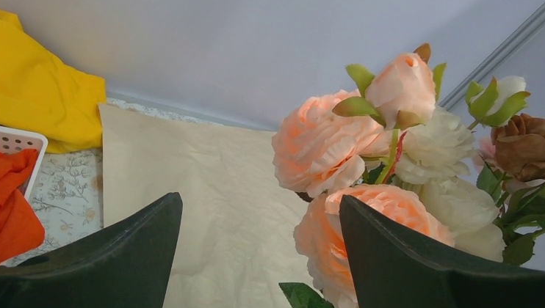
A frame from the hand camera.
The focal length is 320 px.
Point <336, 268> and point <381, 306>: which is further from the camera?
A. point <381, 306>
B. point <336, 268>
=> B
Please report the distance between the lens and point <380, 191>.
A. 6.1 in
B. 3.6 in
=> A
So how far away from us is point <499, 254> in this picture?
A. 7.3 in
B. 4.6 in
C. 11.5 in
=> A
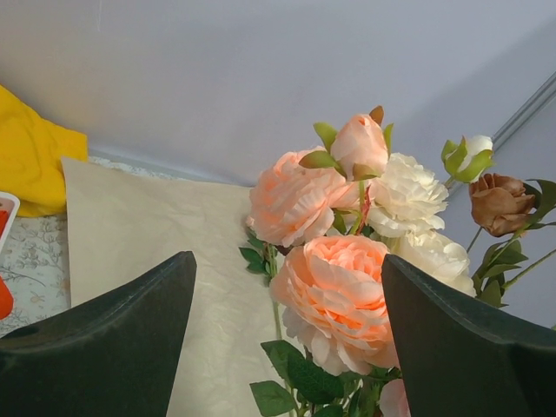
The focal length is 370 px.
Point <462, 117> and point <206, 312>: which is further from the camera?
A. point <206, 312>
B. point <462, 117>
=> B
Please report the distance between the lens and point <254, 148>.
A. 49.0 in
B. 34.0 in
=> B
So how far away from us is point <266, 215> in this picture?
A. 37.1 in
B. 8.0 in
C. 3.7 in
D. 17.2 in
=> B
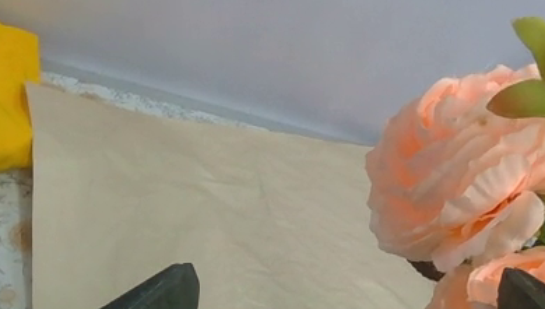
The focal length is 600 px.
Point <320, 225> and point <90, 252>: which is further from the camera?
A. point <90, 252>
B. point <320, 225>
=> B
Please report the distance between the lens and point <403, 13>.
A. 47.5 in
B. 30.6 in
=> B
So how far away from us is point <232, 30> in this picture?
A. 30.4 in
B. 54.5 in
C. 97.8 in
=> A
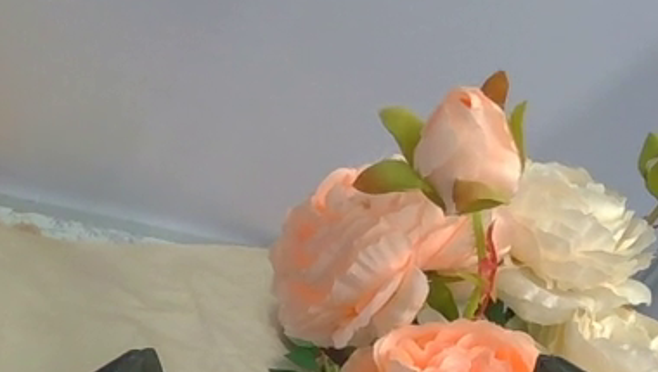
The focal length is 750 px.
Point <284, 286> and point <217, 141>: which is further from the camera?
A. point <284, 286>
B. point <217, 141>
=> B
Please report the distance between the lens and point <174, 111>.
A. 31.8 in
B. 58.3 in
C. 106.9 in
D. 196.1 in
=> A
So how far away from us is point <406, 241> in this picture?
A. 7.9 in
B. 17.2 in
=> A
